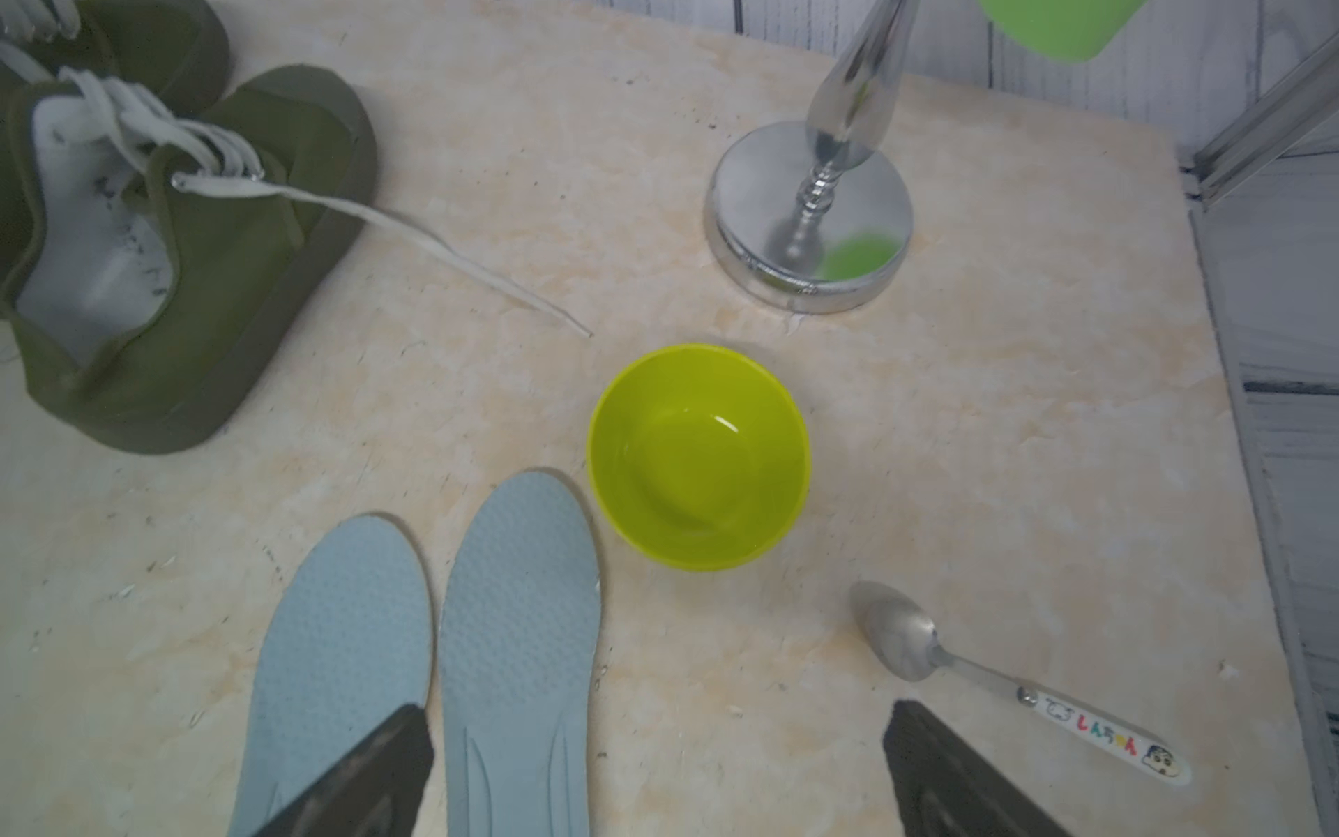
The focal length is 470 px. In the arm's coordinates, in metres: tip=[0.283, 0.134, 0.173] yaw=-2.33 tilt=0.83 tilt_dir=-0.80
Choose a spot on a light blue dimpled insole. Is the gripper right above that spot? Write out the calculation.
Light blue dimpled insole: at (518, 637)
Going straight down, the gripper lands at: (650, 663)
Offset right in the image ≈ -0.070 m
Offset up in the image ≈ 0.011 m
Image right, in the arm's axes = (cos(yaw), sin(yaw)) = (cos(-2.33), sin(-2.33)) = (-0.688, -0.725)
Image up, in the arm's axes = (-sin(yaw), cos(yaw)) = (0.725, -0.688)
Move = offset right × image right + offset up × image up = -0.070 × (-0.688, -0.725) + 0.011 × (0.725, -0.688) = (0.056, 0.043) m
Goal = tip + move = (0.283, 0.134) + (0.056, 0.043) = (0.339, 0.177) m
Distance to move = √(0.056² + 0.043²) = 0.071 m
Lined up (within 0.02 m)? 0.071 ≥ 0.02, so no
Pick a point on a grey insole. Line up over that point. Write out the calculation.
Grey insole: at (118, 259)
Going straight down, the gripper lands at: (650, 663)
Offset right in the image ≈ -0.278 m
Offset up in the image ≈ 0.178 m
Image right, in the arm's axes = (cos(yaw), sin(yaw)) = (cos(-2.33), sin(-2.33)) = (-0.688, -0.725)
Image up, in the arm's axes = (-sin(yaw), cos(yaw)) = (0.725, -0.688)
Move = offset right × image right + offset up × image up = -0.278 × (-0.688, -0.725) + 0.178 × (0.725, -0.688) = (0.320, 0.079) m
Goal = tip + move = (0.283, 0.134) + (0.320, 0.079) = (0.603, 0.213) m
Distance to move = √(0.320² + 0.079²) = 0.330 m
Lined up before moving (within 0.02 m)? 0.330 ≥ 0.02, so no
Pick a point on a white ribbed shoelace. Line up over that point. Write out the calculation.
White ribbed shoelace: at (127, 114)
Going straight down, the gripper lands at: (650, 663)
Offset right in the image ≈ -0.266 m
Offset up in the image ≈ 0.235 m
Image right, in the arm's axes = (cos(yaw), sin(yaw)) = (cos(-2.33), sin(-2.33)) = (-0.688, -0.725)
Image up, in the arm's axes = (-sin(yaw), cos(yaw)) = (0.725, -0.688)
Move = offset right × image right + offset up × image up = -0.266 × (-0.688, -0.725) + 0.235 × (0.725, -0.688) = (0.353, 0.031) m
Goal = tip + move = (0.283, 0.134) + (0.353, 0.031) = (0.636, 0.165) m
Distance to move = √(0.353² + 0.031²) = 0.354 m
Lined up before moving (within 0.02 m)? 0.354 ≥ 0.02, so no
